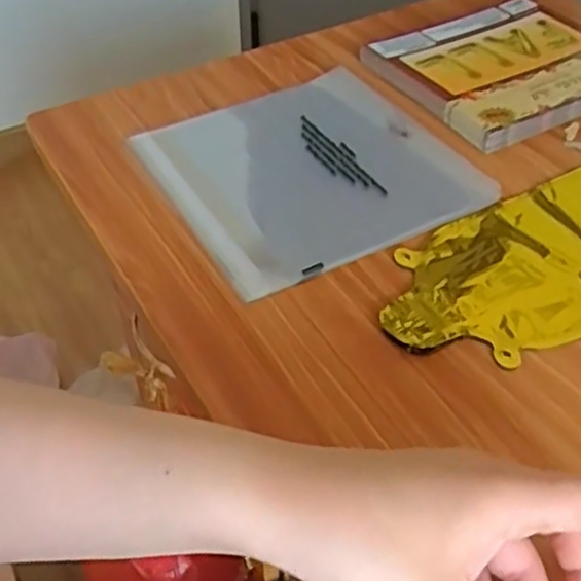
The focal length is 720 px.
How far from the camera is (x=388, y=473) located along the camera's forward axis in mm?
275

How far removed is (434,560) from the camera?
257 mm

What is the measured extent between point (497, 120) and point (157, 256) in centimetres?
27.2

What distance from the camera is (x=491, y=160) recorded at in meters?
0.53

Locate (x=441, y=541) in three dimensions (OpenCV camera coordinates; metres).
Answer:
(0.053, 0.088, 0.258)

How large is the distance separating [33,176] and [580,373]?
1.44 meters

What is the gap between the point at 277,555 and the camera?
0.862 feet

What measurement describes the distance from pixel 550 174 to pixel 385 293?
0.18 metres

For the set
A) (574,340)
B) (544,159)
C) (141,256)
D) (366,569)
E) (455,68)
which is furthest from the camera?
(455,68)

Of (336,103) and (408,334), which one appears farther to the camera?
(336,103)

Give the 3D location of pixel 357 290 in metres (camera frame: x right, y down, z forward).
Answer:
(0.040, 0.000, 0.432)

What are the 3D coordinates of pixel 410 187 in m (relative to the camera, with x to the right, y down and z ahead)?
(0.085, -0.072, 0.504)

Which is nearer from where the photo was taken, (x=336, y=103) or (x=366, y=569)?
(x=366, y=569)

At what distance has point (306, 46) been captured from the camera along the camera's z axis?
0.64m

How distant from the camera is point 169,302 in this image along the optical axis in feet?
1.40

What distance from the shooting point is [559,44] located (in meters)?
0.61

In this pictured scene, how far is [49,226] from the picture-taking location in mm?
1522

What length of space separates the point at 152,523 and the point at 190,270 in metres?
0.17

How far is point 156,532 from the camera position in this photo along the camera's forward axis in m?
0.30

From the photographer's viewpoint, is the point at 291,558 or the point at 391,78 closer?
the point at 291,558

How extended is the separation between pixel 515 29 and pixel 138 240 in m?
0.40

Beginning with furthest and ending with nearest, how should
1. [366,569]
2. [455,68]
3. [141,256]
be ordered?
[455,68], [141,256], [366,569]

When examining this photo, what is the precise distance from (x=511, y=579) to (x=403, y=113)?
1.187ft
